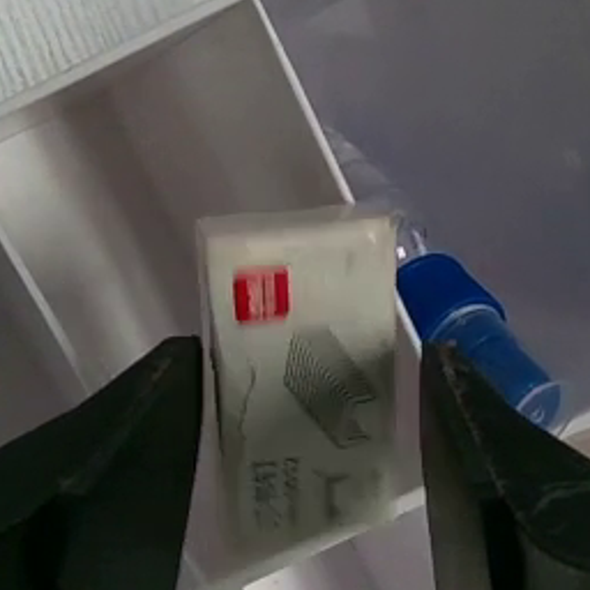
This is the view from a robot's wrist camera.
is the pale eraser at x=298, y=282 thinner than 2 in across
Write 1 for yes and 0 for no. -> 1
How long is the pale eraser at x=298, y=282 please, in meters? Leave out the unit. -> 0.05
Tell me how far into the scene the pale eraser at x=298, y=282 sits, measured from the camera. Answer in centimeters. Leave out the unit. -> 13
